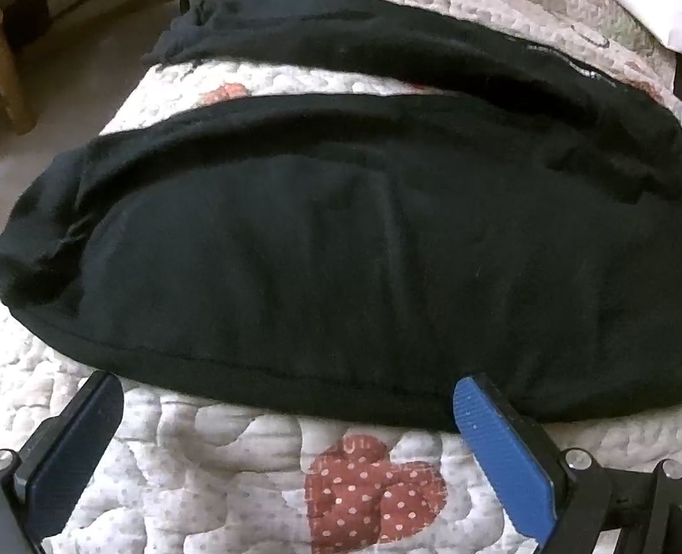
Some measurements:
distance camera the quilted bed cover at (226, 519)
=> 9.7 cm
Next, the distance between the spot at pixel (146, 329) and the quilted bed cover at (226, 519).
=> 6.8 cm
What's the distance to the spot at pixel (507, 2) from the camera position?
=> 39.8 cm
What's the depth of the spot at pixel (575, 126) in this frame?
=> 22.5 cm
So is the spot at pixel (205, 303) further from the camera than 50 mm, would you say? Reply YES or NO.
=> YES
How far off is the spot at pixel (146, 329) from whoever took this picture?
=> 12.1 cm
